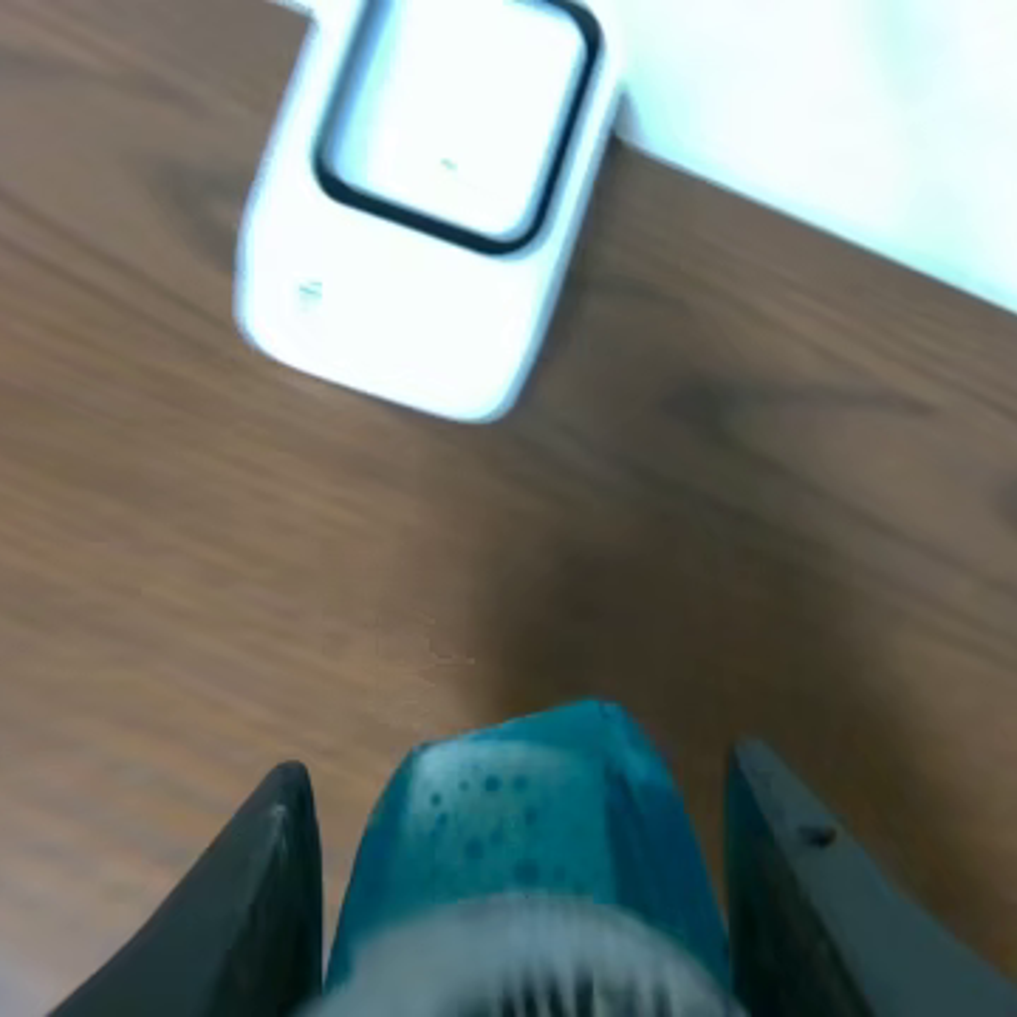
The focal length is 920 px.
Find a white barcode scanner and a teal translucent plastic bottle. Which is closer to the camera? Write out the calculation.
White barcode scanner: pixel (450, 103), depth ≈ 25.7 cm
Teal translucent plastic bottle: pixel (532, 806), depth ≈ 7.8 cm
Depths: 7.8 < 25.7
Closer to the camera: teal translucent plastic bottle
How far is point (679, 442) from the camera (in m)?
0.33
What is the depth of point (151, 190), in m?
0.31
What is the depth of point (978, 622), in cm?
32.8
